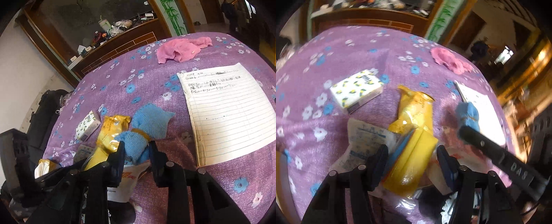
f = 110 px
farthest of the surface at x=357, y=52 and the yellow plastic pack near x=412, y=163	the surface at x=357, y=52
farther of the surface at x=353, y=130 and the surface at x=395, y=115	the surface at x=395, y=115
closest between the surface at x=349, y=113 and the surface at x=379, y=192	the surface at x=379, y=192
